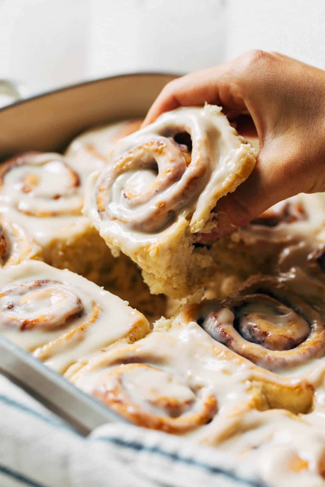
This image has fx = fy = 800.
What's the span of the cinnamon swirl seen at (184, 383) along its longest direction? My estimate is 0.091 m.
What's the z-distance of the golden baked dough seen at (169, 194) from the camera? Estimated at 0.332 m.
